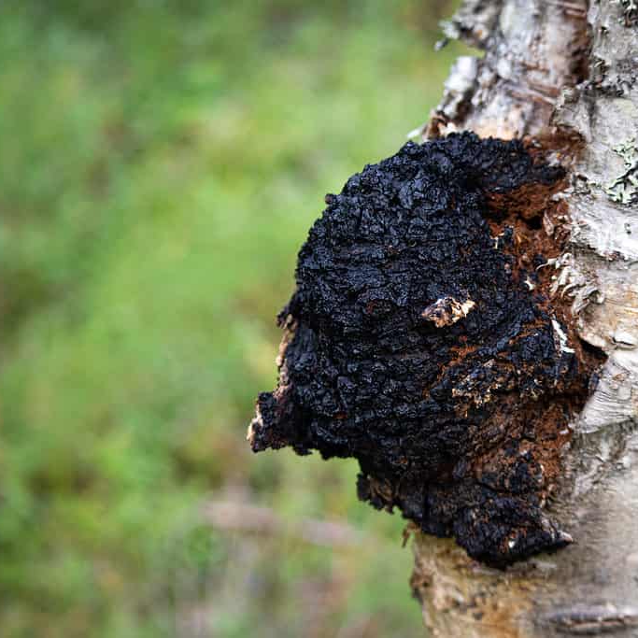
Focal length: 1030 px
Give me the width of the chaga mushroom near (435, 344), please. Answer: 15.2 cm
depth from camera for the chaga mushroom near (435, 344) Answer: 48.8 cm
